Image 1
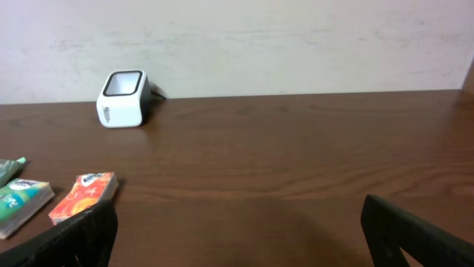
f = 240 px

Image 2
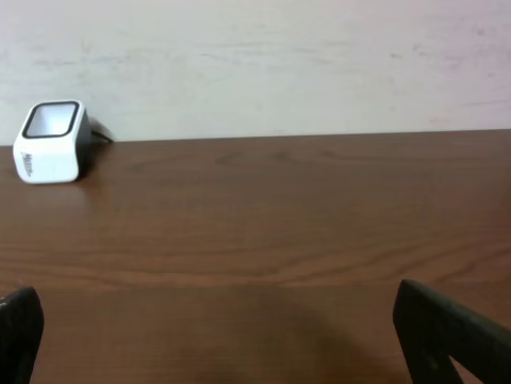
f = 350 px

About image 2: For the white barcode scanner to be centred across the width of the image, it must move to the right.
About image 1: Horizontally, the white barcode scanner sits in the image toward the left.
